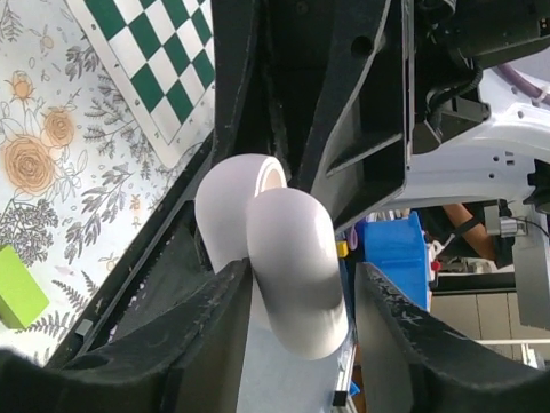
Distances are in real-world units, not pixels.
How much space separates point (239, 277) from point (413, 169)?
1.328 ft

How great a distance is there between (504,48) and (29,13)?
1.066ft

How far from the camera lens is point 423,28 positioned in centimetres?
25.7

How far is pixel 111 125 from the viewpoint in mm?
434

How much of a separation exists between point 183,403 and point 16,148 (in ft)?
1.067

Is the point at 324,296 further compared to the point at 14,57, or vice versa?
the point at 14,57

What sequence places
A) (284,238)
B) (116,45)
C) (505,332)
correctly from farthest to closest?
(505,332)
(116,45)
(284,238)

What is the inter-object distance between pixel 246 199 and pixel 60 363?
0.284 metres

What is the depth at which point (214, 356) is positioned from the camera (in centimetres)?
9.3

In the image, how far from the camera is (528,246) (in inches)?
41.32

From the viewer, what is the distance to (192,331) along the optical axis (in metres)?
0.090

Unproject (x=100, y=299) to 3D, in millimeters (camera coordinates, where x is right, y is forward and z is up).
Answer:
(-138, 399, -74)

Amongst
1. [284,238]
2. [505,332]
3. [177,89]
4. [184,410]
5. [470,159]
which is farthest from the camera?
[505,332]

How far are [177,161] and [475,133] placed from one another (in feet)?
0.974

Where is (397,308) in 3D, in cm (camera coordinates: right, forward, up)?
(2.5, 10.0, -2.1)

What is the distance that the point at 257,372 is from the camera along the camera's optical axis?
61.8 cm

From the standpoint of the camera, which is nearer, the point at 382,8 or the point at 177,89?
the point at 382,8

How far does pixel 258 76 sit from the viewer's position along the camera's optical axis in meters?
0.193

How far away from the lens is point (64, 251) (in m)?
0.371

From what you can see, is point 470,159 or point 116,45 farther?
point 470,159

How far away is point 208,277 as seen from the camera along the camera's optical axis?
1.759 feet

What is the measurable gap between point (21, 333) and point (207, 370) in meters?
0.294

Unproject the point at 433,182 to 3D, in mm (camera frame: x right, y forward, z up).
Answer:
(164, 496, 25)
